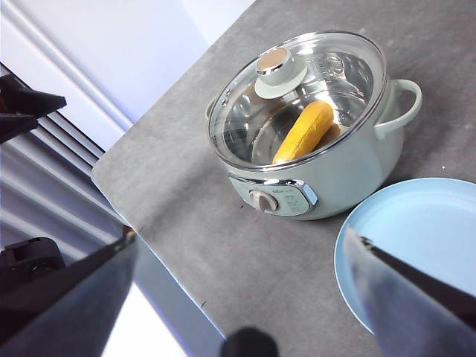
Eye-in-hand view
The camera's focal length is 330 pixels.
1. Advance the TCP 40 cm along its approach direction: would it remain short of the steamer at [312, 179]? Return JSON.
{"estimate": false}
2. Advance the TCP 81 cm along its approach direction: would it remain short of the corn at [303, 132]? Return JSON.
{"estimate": false}
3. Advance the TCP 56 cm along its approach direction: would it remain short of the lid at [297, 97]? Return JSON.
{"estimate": false}
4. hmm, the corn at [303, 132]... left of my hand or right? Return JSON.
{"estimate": "right"}
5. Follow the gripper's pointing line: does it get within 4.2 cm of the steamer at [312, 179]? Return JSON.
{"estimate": false}
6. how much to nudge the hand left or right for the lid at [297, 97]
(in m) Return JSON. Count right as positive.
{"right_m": 0.09}
